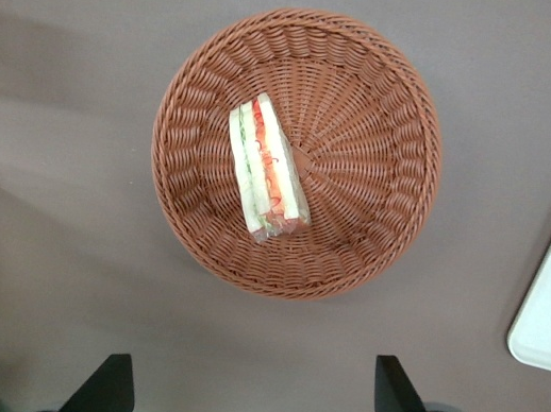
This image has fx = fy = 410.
With the gripper at the image centre, which of its sides is less likely to bump the basket at (x=370, y=107), right or left? Return JSON.
=> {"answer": "left"}
Should the camera swing left or right to carry the basket at (x=370, y=107) away from the centre of the view? Return JSON.
=> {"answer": "left"}
